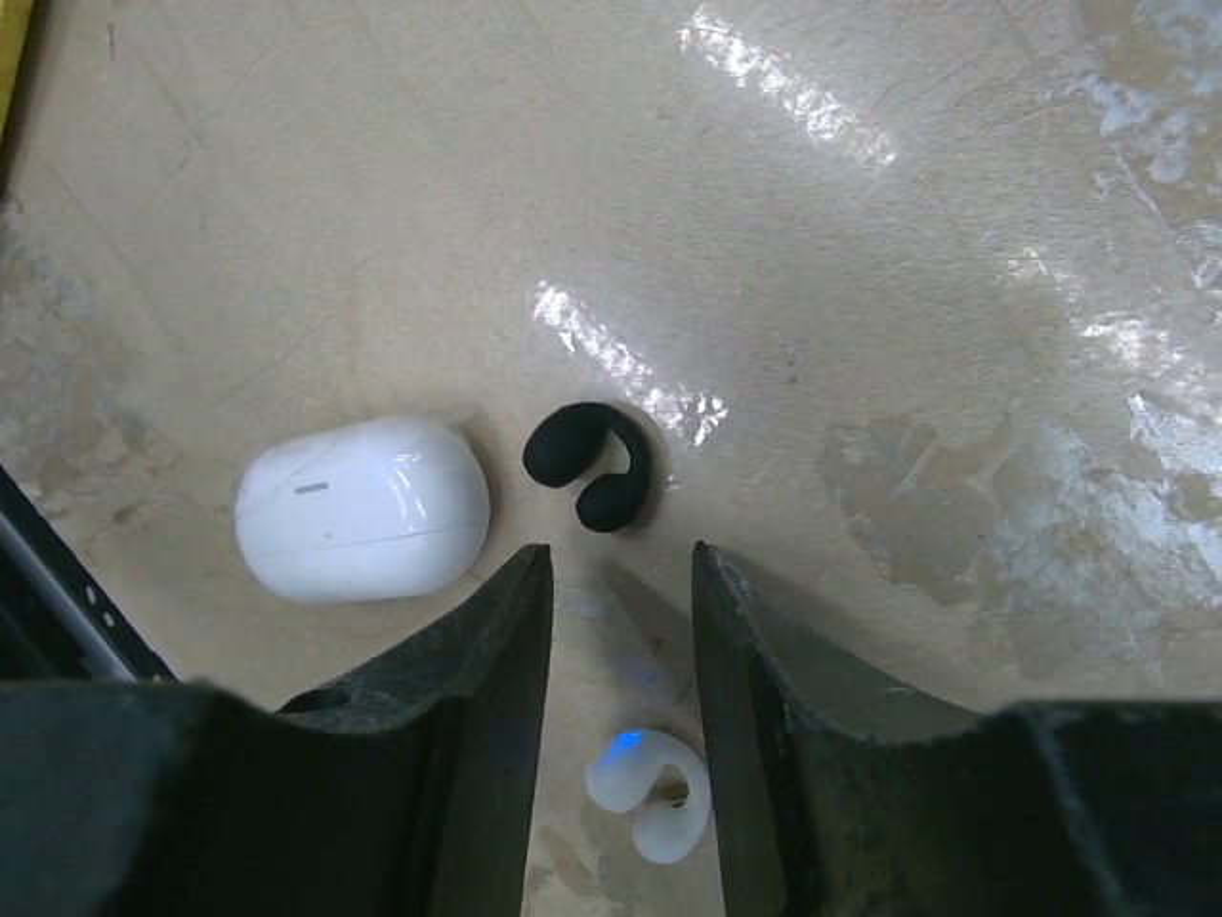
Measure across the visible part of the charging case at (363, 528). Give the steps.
True size ≈ 3.8 cm
Edge pixels: (353, 424), (370, 599)
Apparent size = sqrt((370 - 353)^2 + (599 - 424)^2) = 176 px
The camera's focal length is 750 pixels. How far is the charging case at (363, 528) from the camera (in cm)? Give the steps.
Distance from the camera = focal length * true size / apparent size = 750 * 3.8 / 176 = 16.2 cm
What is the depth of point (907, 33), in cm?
12.5
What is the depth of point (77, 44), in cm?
20.6
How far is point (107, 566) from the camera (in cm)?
23.4
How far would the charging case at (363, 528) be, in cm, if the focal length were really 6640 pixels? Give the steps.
Distance from the camera = focal length * true size / apparent size = 6640 * 3.8 / 176 = 143.4 cm
